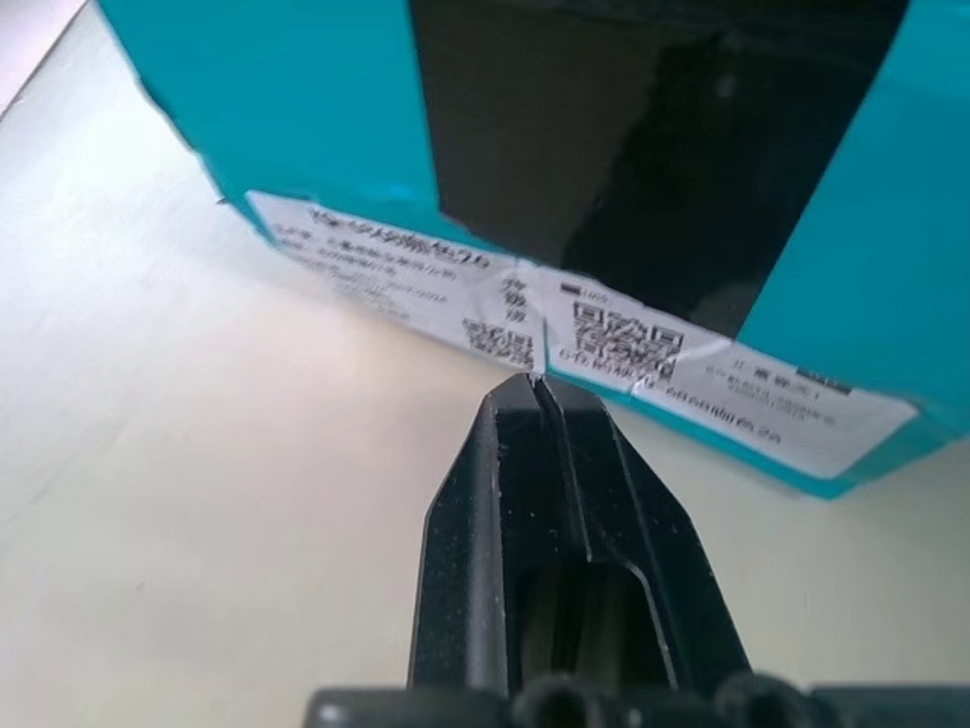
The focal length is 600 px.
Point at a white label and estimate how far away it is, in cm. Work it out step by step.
Location: (813, 423)
Opposite edges: (547, 317), (875, 445)
Size in the image = sqrt((875 - 547)^2 + (445 - 317)^2) = 352 px
True size ≈ 5.9 cm
Distance from the camera = focal length * true size / size in the image = 600 * 5.9 / 352 = 10.1 cm
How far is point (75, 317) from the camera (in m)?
0.17
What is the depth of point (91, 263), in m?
0.17
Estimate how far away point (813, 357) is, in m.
0.09
